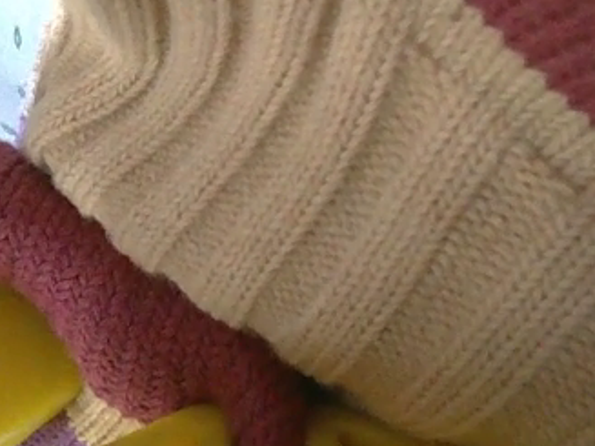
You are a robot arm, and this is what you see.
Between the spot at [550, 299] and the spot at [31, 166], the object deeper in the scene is the spot at [31, 166].
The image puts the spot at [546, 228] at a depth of 6.3 cm.
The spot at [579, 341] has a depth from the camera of 6.6 cm.
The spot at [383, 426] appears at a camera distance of 8.4 cm.
